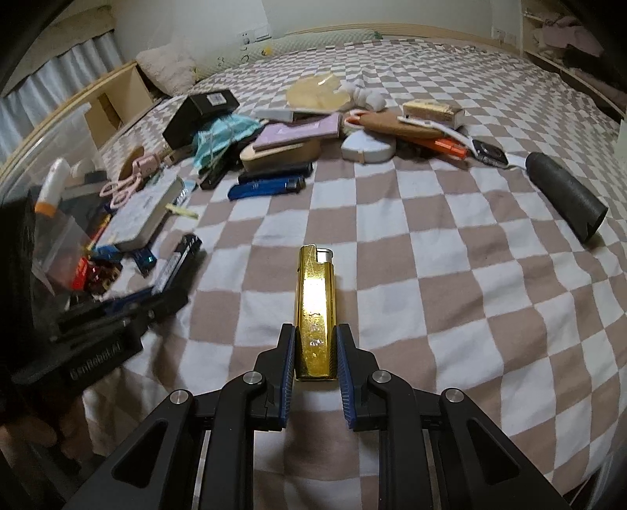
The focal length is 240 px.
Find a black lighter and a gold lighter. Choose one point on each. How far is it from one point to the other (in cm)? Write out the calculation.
Black lighter: pixel (178, 263), depth ~ 16.8 cm
Gold lighter: pixel (316, 306), depth ~ 12.0 cm
Offset in the image plane ~ 11.0 cm
Depth offset = 16.8 - 12.0 = 4.8 cm
Total distance = sqrt(offset in the image plane**2 + depth offset**2) = sqrt(11.0**2 + 4.8**2) = 12.0 cm
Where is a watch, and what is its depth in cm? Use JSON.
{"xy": [488, 151], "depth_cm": 19.0}
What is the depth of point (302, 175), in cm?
22.4
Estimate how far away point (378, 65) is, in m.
0.44
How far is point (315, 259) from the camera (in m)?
0.14
